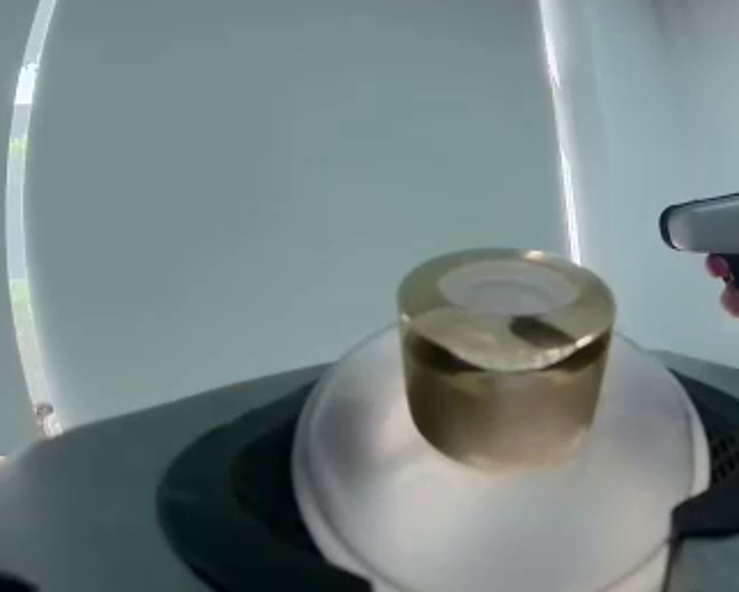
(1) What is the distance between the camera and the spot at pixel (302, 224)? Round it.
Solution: 94 centimeters or so.
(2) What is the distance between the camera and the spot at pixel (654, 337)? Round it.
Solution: 137 centimeters or so.
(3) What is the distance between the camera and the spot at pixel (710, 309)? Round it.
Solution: 154 centimeters or so.
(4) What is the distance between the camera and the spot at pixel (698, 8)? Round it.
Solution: 99 centimeters or so.
